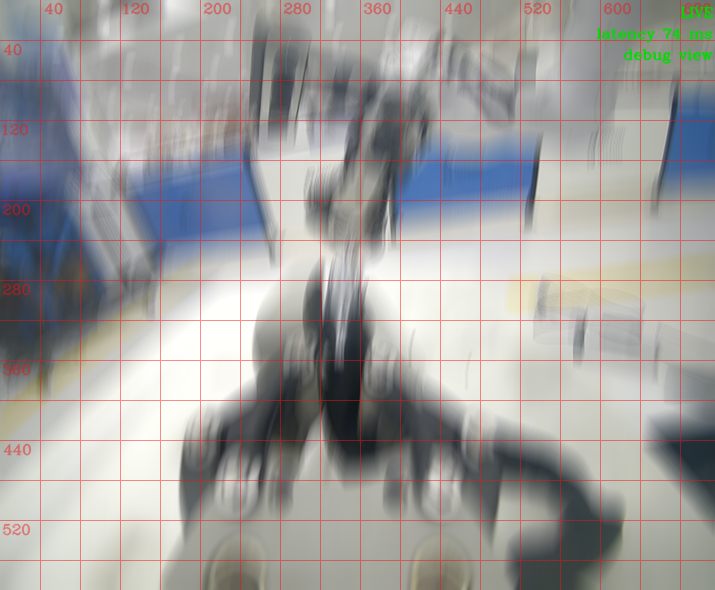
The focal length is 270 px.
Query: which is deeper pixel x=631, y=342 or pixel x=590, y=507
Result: Pixel x=631, y=342
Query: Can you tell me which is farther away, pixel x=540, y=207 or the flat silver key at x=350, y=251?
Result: Pixel x=540, y=207
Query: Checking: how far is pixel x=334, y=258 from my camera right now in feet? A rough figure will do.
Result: Approx. 8 feet
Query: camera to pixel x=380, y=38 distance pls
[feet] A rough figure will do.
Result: Approx. 14 feet
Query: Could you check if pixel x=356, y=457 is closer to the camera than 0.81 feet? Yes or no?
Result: Yes
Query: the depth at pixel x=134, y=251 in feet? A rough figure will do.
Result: Approx. 10 feet
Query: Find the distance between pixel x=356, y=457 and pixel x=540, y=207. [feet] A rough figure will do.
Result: Approx. 13 feet
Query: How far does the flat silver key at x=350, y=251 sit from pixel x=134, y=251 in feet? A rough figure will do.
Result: Approx. 13 feet
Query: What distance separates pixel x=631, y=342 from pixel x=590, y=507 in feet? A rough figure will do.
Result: Approx. 4 feet
